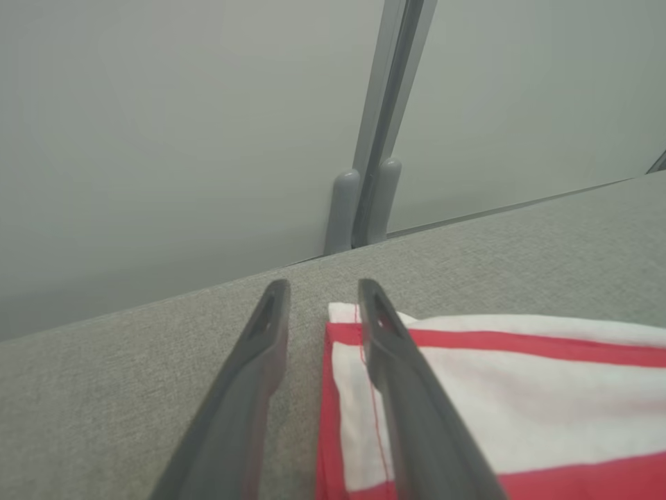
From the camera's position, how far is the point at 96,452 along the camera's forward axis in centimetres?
9.9

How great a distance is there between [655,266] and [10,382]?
336 millimetres

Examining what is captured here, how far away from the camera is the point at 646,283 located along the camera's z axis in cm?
19.2

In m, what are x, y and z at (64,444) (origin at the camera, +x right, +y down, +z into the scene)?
(-0.084, 0.061, 0.100)

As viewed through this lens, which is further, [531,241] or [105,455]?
[531,241]

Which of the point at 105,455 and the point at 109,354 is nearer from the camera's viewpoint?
the point at 105,455

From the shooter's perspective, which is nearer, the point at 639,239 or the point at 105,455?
the point at 105,455

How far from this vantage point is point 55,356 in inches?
4.93

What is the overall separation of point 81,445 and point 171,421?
0.03m

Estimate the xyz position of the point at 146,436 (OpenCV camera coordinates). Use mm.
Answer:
(-59, 59, 103)

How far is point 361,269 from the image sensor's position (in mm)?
179

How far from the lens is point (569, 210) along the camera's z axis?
254 mm

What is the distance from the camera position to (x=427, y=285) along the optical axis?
6.74 inches

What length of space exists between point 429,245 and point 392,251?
0.02 m

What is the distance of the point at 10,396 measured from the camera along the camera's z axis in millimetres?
111

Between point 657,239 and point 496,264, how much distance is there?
146 mm

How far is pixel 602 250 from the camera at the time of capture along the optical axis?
0.701ft
